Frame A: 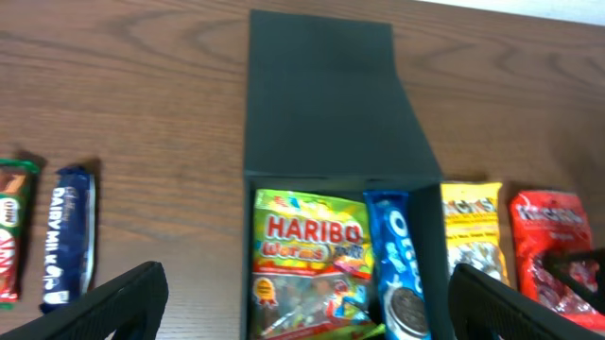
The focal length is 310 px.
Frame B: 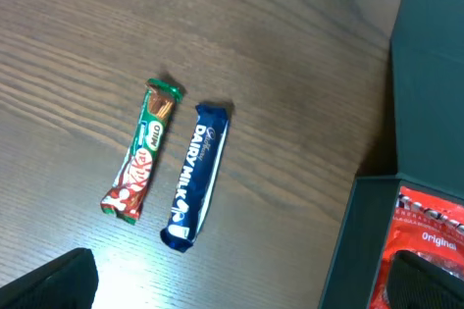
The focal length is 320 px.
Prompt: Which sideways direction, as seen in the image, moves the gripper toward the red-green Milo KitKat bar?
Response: Left

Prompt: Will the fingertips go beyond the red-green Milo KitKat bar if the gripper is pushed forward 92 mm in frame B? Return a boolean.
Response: False

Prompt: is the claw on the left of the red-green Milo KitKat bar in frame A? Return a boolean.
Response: False

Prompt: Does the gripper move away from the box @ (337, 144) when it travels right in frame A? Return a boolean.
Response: False

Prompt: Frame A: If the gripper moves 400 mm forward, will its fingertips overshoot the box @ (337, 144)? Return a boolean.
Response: True

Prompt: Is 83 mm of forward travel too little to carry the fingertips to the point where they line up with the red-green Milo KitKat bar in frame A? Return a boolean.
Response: True

